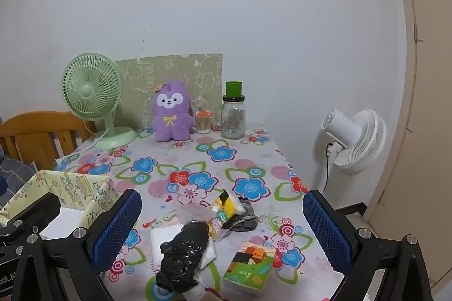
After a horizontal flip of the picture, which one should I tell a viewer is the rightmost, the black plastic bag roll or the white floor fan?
the black plastic bag roll
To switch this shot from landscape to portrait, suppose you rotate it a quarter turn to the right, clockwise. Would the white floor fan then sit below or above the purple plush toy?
below
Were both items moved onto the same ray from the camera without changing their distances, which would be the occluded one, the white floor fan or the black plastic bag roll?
the white floor fan
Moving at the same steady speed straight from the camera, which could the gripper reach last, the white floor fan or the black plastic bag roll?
the white floor fan
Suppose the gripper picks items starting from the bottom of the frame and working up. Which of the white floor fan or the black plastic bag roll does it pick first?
the black plastic bag roll
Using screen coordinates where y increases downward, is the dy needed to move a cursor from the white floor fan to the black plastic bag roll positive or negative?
positive
